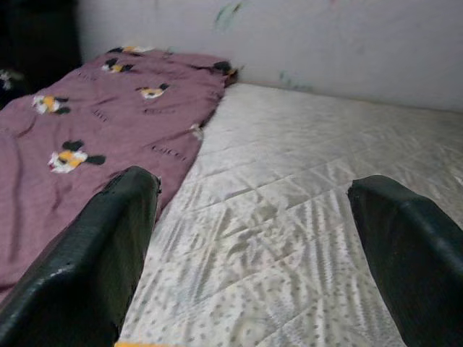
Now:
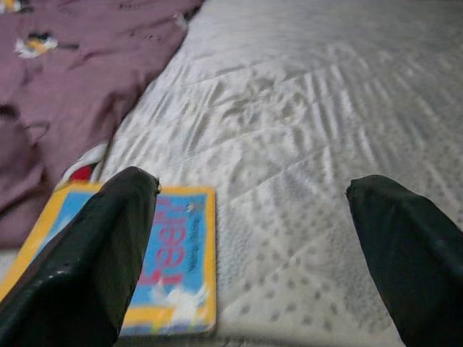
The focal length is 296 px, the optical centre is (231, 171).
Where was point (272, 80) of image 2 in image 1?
[275, 207]
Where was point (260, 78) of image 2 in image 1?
[265, 205]
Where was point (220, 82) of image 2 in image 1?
[228, 207]
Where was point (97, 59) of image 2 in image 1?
hidden
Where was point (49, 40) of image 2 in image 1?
[80, 150]
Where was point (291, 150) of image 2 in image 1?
[288, 302]
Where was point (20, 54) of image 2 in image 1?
[54, 168]
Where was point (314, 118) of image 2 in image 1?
[311, 260]
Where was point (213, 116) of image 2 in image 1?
[220, 251]
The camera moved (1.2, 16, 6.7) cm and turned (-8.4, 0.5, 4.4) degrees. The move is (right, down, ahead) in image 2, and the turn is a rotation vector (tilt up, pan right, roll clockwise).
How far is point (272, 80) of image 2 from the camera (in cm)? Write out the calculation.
Match in image 1: (275, 207)
Lens distortion: small
With the camera's turn undone = (275, 207) rotated by (8.4, -0.5, -4.4) degrees = (273, 160)
Parallax in y = 160 − 80 = 80 px
Pixels from centre = 160 − 171 = -11 px
Depth = (focal length × move down − pixels from centre × move ahead) / parallax = (296 × 16 − (-11) × 6.7) / 80 = (4736 − (-73.7)) / 80 = 4809.7 / 80 = 60.1 cm
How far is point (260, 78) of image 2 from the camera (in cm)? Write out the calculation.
Match in image 1: (265, 205)
Lens distortion: small
With the camera's turn undone = (265, 205) rotated by (8.4, -0.5, -4.4) degrees = (263, 159)
Parallax in y = 159 − 78 = 81 px
Pixels from centre = 159 − 171 = -12 px
Depth = (focal length × move down − pixels from centre × move ahead) / parallax = (296 × 16 − (-12) × 6.7) / 81 = (4736 − (-80.4)) / 81 = 4816.4 / 81 = 59.5 cm
